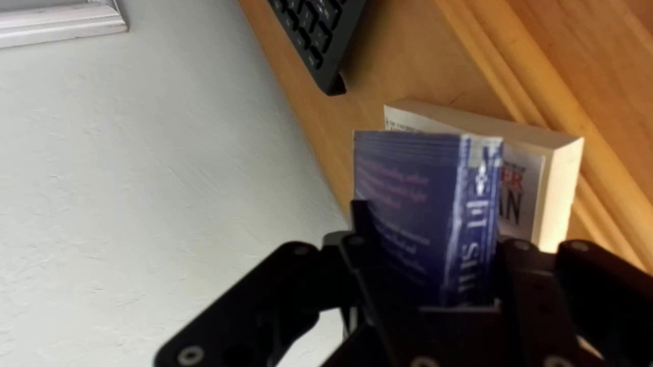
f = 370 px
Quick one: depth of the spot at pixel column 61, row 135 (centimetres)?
34.5 centimetres

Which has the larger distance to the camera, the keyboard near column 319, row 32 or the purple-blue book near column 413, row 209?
the keyboard

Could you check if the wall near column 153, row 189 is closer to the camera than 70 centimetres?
yep

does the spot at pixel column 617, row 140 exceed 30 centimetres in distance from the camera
nope

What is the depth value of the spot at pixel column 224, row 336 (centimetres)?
8.4 centimetres

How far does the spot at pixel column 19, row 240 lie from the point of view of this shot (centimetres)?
30.7 centimetres

